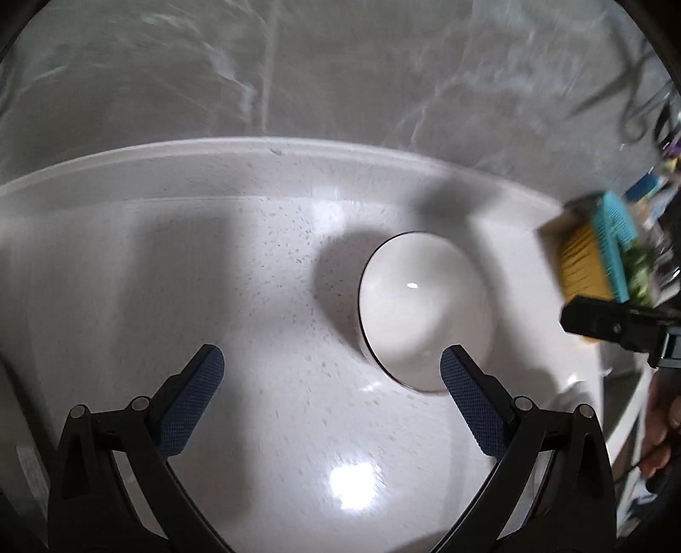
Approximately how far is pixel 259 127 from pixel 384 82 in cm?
11.4

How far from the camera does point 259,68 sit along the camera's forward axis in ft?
0.473

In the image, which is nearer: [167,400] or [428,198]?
[167,400]

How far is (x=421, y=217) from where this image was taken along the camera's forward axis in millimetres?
317

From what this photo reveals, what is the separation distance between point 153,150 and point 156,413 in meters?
0.240

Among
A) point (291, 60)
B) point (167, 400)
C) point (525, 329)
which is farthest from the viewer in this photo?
point (525, 329)

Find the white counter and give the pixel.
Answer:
(255, 297)

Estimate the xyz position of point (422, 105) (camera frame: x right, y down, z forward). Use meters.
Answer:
(0.077, -0.146, 0.184)

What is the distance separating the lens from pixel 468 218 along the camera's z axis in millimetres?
339

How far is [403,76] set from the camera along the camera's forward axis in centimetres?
15.8

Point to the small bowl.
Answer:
(423, 308)

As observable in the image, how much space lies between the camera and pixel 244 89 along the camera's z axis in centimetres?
15.9

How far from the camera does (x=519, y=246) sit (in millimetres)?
353

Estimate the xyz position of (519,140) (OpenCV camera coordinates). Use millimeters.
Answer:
(204, -146, 205)

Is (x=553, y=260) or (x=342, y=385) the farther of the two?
(x=553, y=260)

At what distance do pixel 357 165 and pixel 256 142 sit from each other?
0.102m

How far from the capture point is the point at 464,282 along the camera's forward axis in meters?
0.230

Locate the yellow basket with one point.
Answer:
(589,264)

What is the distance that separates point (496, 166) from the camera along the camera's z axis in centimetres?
24.6

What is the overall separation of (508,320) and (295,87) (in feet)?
1.187
